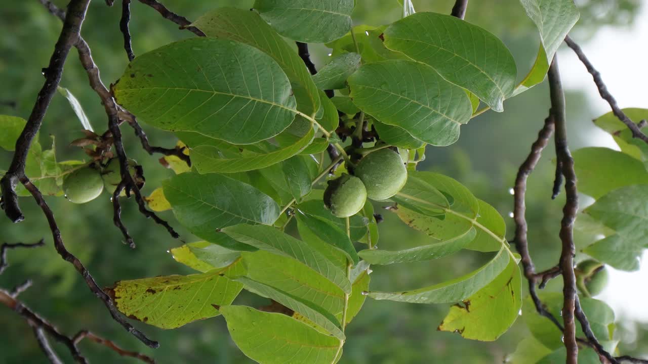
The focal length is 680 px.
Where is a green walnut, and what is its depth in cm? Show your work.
Pixel: (381, 173)
Edges: (379, 149), (384, 198)
Size in the image = √((384 - 379)² + (198 - 149)²) = 49 px
Actual size ≈ 4.3 cm
Depth = focal length · actual size / size in the image = 680 · 4.3 / 49 = 59.7 cm
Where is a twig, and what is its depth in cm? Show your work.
Pixel: (81, 266)
Edges: (20, 181), (151, 347)
Size in the image = √((151 - 20)² + (347 - 181)²) = 211 px
Actual size ≈ 19.0 cm
Depth = focal length · actual size / size in the image = 680 · 19.0 / 211 = 61.2 cm
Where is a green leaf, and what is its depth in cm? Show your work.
Pixel: (208, 91)
Edges: (119, 79), (295, 102)
Size in the image = √((295 - 119)² + (102 - 79)²) = 177 px
Actual size ≈ 13.0 cm
Depth = focal length · actual size / size in the image = 680 · 13.0 / 177 = 49.9 cm
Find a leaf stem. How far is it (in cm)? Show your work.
Pixel: (314, 181)
Edges: (279, 214), (341, 156)
Size in the image = √((341 - 279)² + (214 - 156)²) = 85 px
Actual size ≈ 7.9 cm
Depth = focal length · actual size / size in the image = 680 · 7.9 / 85 = 63.2 cm
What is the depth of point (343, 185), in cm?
58.3
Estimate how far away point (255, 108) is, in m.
0.51
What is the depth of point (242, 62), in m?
0.49
